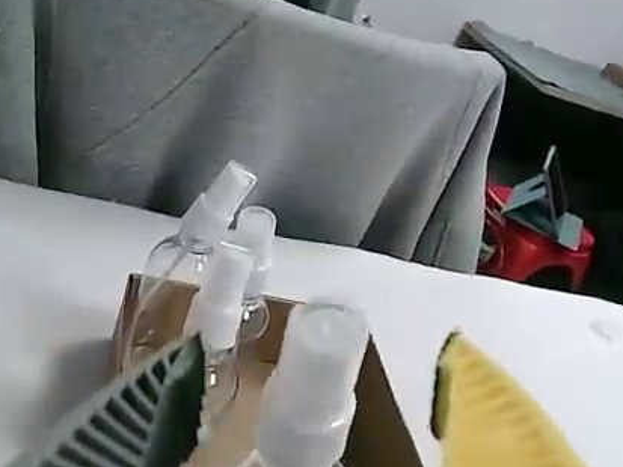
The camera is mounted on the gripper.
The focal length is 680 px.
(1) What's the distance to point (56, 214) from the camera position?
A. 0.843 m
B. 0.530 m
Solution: B
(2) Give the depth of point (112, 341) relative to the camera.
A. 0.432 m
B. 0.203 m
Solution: A
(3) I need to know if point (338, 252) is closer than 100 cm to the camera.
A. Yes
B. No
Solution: A
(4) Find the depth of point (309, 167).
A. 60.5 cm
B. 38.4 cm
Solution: A
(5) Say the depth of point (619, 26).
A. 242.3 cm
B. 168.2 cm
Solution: A
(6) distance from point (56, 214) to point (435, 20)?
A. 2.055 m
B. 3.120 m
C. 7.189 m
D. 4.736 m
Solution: A
